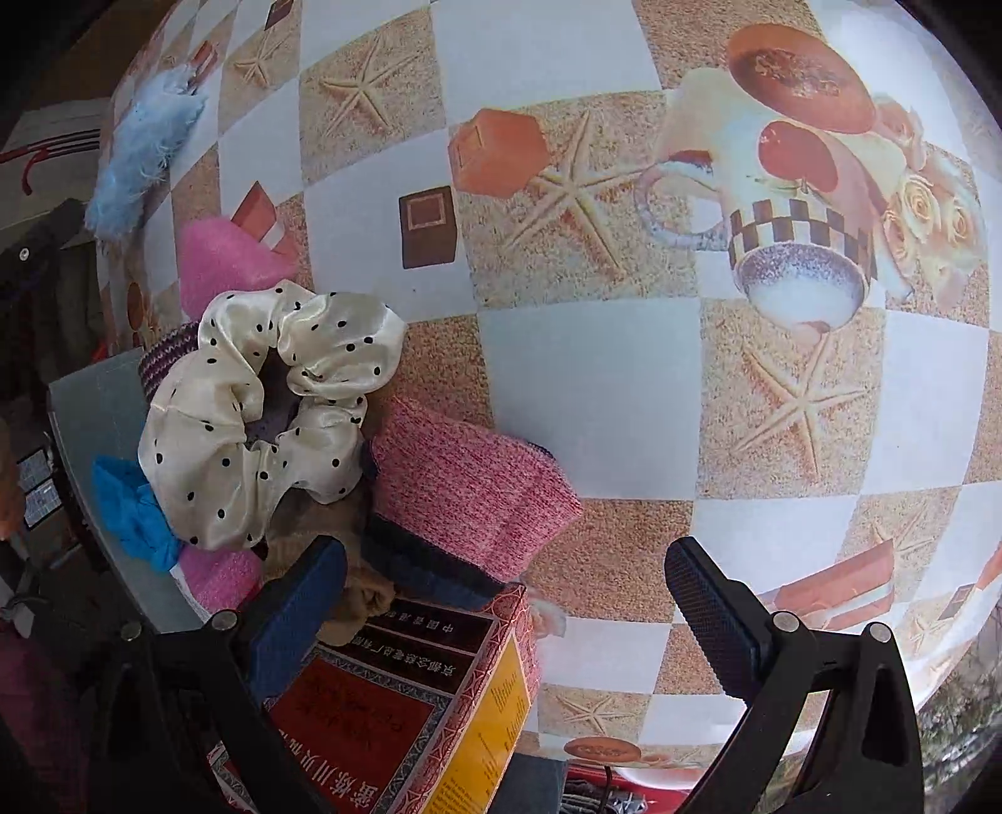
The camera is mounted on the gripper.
The width across the pink knitted cloth at pixel column 478, row 493 works out to 0.037 m.
The 3D distance between the pink knitted cloth at pixel column 478, row 493 and the pink sponge at pixel column 220, row 258 comes to 0.137 m.
The picture puts the pink sponge at pixel column 220, row 258 at a depth of 0.113 m.
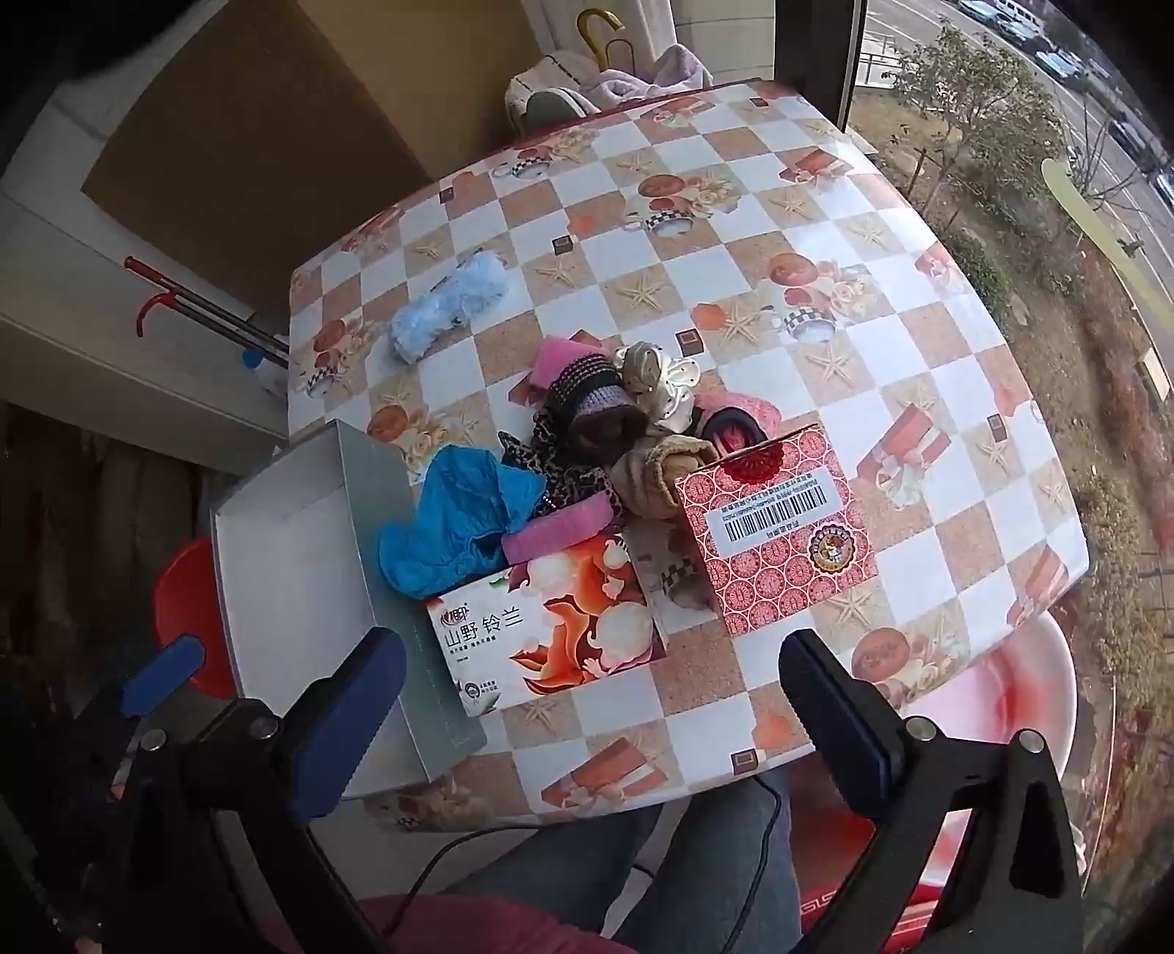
The width across the flowered tissue box at pixel column 560, row 621 works out to 0.089 m.
The 3D distance between the fluffy light-blue roll at pixel column 478, row 282 and the red patterned carton at pixel column 776, row 521 comes to 0.341 m.
The picture puts the fluffy light-blue roll at pixel column 478, row 282 at a depth of 0.378 m.
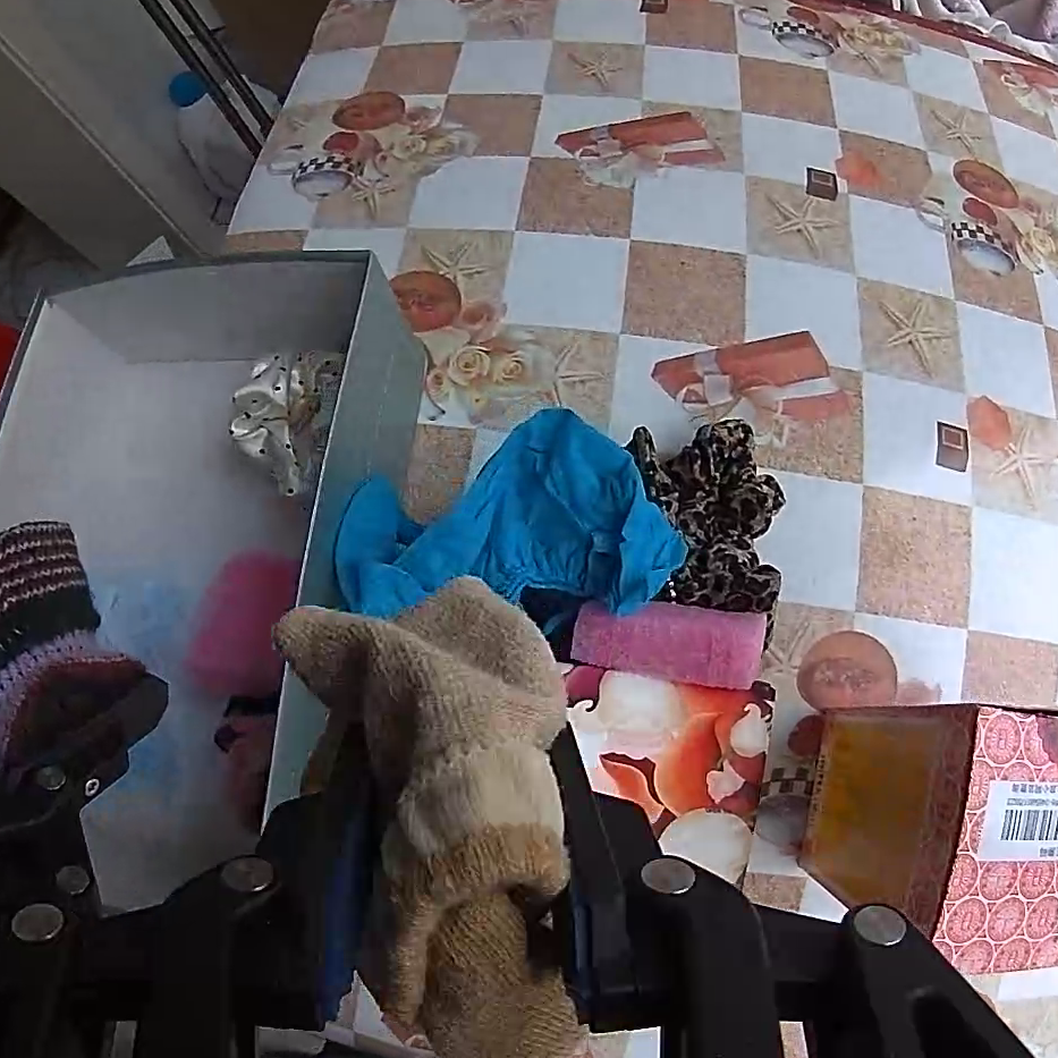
The width across the pink sponge at pixel column 663, row 640 works out to 0.027 m.
The 3D distance between the bright blue cloth at pixel column 556, row 511 and the pink sponge at pixel column 663, row 640 comes to 0.064 m.
The picture puts the pink sponge at pixel column 663, row 640 at a depth of 0.246 m.
